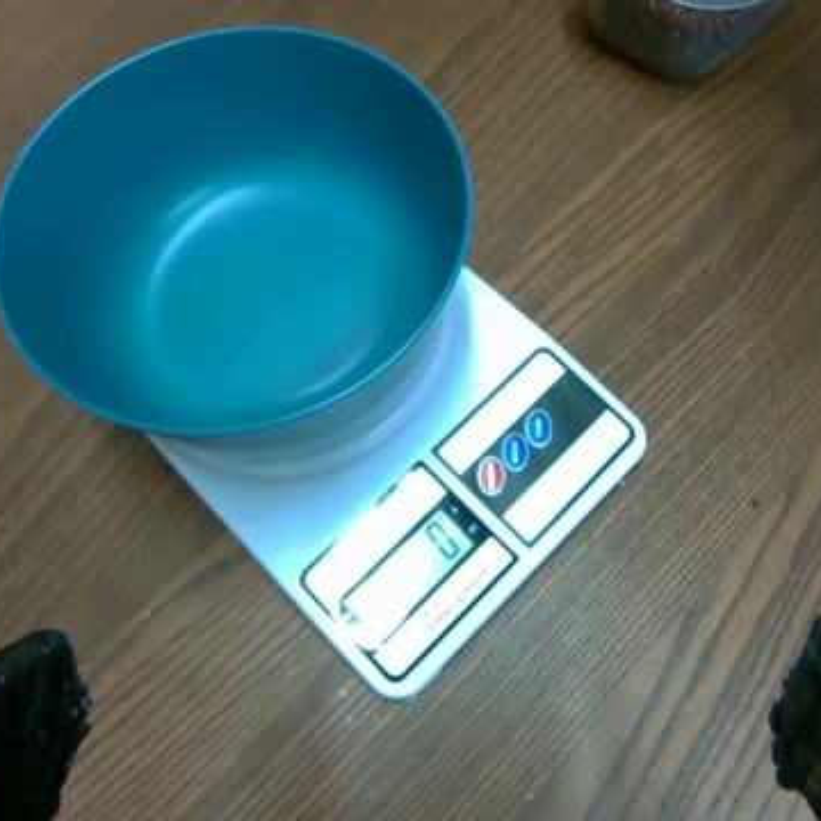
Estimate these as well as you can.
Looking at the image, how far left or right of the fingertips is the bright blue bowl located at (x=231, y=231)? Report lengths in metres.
Left: 0.093 metres.
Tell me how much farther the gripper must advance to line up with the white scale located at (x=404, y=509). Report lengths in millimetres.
178 millimetres.
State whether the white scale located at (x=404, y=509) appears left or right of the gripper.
Left.
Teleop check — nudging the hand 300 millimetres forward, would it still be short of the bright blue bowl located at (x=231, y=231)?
No.
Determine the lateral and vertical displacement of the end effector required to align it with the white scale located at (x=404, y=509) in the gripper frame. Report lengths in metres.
Left: 0.016 metres and down: 0.093 metres.
